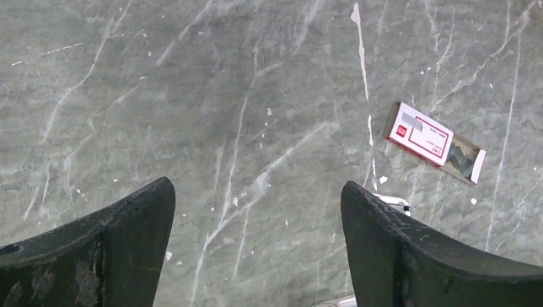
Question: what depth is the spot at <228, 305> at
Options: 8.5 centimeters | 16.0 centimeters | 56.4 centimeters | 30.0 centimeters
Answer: 30.0 centimeters

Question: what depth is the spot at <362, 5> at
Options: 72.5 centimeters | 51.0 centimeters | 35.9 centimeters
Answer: 35.9 centimeters

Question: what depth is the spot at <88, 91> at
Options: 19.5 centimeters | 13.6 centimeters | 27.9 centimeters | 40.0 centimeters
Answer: 27.9 centimeters

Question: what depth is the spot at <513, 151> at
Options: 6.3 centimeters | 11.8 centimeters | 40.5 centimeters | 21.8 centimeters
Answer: 40.5 centimeters

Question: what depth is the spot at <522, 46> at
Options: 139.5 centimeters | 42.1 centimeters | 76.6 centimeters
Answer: 42.1 centimeters

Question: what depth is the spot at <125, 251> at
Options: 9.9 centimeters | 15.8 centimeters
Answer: 9.9 centimeters

